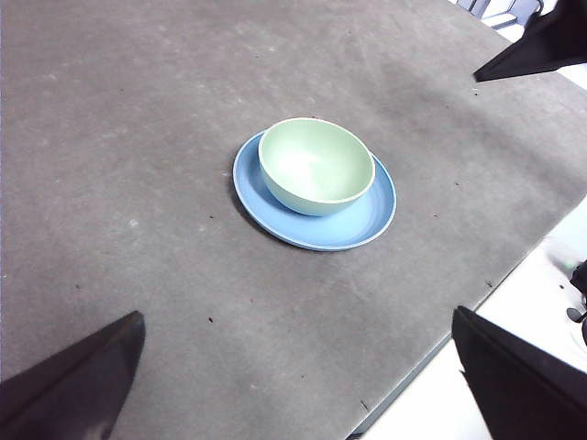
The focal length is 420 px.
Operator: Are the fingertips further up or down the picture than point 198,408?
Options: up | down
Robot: up
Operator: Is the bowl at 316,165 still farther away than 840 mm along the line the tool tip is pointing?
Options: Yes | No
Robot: No
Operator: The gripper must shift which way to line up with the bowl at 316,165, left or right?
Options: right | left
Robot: right
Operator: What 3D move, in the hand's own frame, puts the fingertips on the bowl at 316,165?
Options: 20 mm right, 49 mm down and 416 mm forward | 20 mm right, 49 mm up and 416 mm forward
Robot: 20 mm right, 49 mm down and 416 mm forward
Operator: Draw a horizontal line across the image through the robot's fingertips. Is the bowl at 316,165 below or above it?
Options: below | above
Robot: above
